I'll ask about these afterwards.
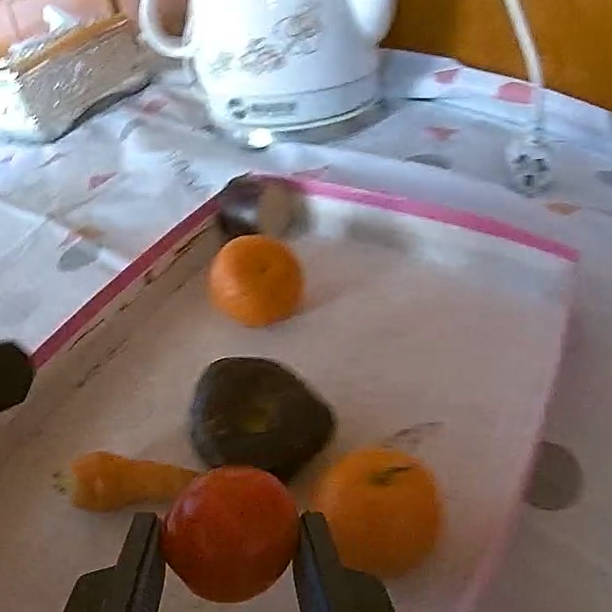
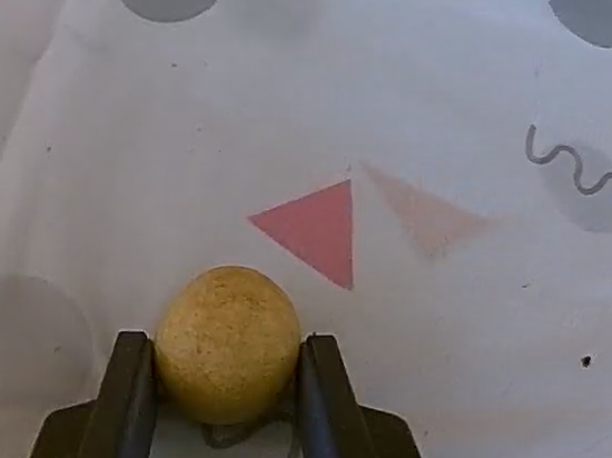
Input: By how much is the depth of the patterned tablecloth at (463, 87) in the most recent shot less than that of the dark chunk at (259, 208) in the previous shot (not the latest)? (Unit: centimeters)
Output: 8.3 centimeters.
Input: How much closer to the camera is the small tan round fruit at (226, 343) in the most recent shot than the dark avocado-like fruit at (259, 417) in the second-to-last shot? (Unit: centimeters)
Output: 6.8 centimeters.
